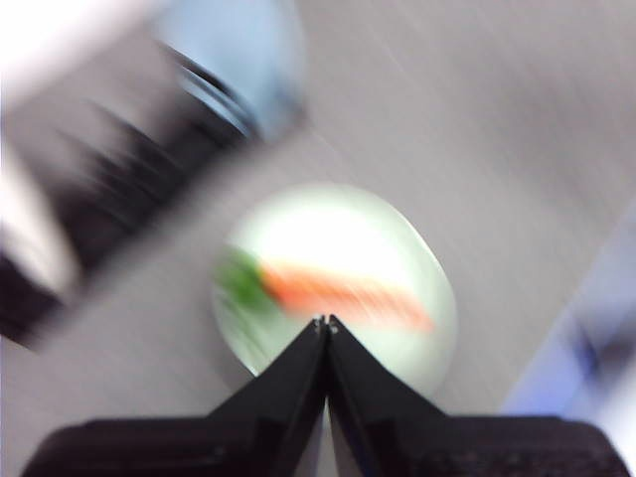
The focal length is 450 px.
farther from lens, the point at (276, 300) or the point at (383, 442): point at (276, 300)
line length the point at (383, 442) to the point at (97, 229) (millimeters): 515
nearest to cam (the point at (603, 396)|the point at (97, 229)): point at (603, 396)
measured depth of the point at (610, 411) (millimeters): 359
